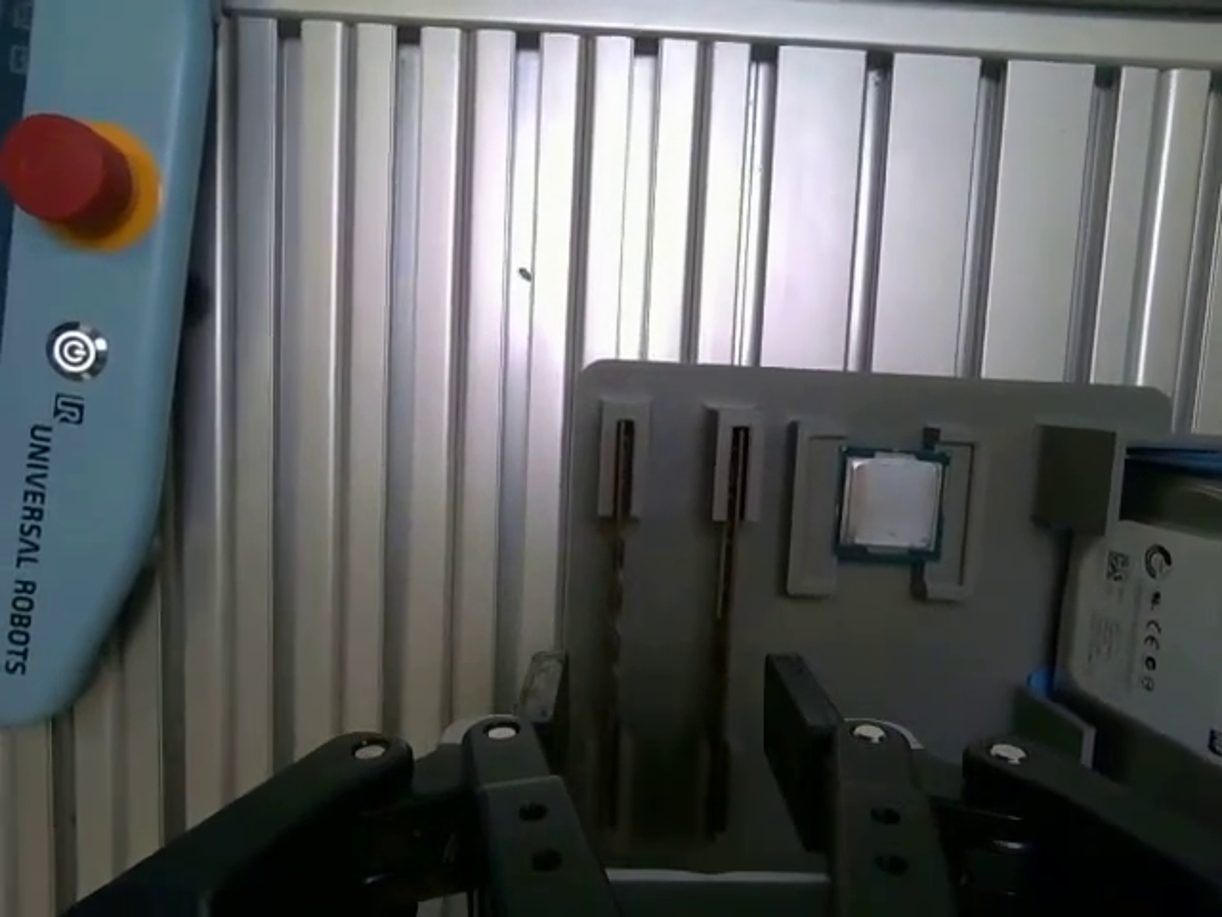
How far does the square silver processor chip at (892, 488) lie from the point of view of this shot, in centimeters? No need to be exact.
Around 25 cm.
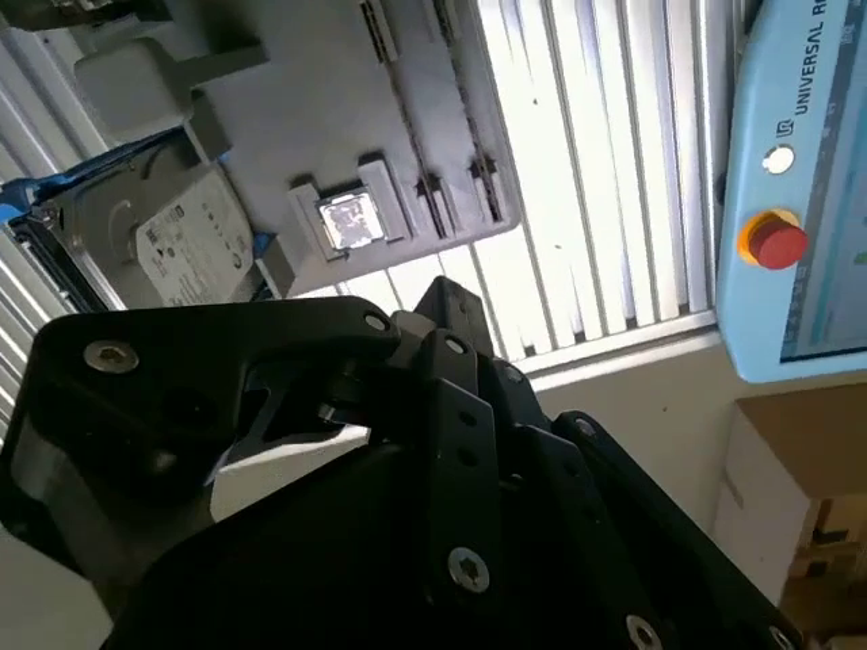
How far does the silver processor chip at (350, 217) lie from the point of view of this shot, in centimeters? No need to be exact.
Around 34 cm.
